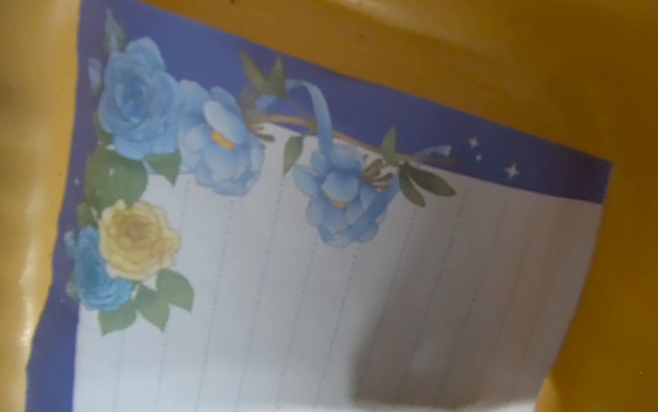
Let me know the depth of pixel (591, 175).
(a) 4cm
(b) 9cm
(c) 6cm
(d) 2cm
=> b
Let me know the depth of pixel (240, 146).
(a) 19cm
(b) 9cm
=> b
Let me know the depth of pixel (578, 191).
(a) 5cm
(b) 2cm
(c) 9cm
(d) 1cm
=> c
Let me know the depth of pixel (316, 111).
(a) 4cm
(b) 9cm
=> b
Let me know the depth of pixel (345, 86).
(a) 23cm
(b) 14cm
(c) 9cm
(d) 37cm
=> c
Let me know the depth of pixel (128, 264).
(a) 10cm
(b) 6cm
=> a
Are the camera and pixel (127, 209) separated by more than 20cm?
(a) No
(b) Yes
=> a
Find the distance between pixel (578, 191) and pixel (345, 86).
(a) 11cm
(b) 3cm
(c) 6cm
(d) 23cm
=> c
